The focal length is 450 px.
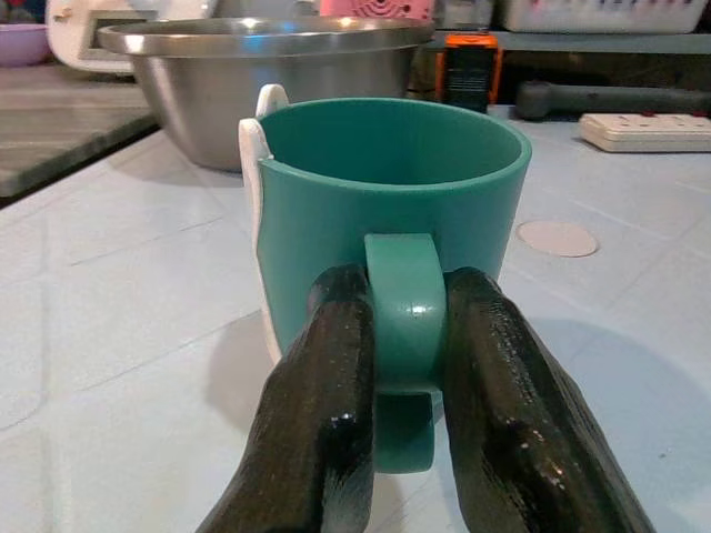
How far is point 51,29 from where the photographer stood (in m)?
0.739

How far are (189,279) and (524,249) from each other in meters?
0.192

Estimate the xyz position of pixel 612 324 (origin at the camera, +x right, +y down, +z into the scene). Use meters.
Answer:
(0.119, 0.030, 0.210)

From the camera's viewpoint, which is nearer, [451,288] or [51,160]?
[451,288]

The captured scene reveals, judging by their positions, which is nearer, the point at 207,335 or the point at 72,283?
the point at 207,335

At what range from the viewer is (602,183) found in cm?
36.0

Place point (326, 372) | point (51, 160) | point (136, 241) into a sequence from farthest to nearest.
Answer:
point (51, 160), point (136, 241), point (326, 372)

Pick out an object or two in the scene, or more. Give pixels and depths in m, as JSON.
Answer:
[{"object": "cup", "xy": [389, 222], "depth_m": 0.098}]

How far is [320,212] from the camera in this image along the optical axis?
0.102 metres

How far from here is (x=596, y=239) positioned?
0.918ft

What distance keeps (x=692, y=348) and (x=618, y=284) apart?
4.9 cm

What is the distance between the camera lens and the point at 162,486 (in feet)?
0.459

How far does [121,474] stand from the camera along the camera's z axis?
5.66 inches

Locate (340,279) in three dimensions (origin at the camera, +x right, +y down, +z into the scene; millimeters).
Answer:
(-3, 4, 85)

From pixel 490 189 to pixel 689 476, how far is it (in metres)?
0.121

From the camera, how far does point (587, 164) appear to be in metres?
0.400

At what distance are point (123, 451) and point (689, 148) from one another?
19.76 inches

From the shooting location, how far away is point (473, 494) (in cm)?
6.8
